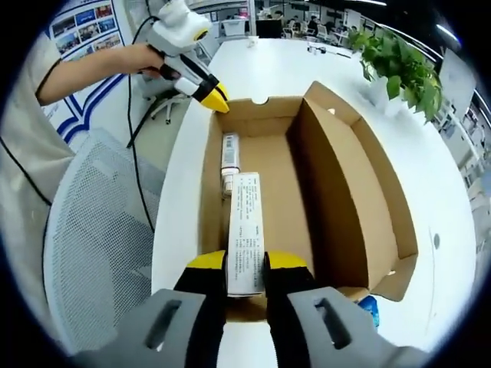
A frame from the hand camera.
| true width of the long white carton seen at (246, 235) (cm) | 2.6 |
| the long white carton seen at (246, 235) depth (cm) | 12.2 |
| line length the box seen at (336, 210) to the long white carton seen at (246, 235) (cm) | 11.7 |
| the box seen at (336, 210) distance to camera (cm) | 16.9 |
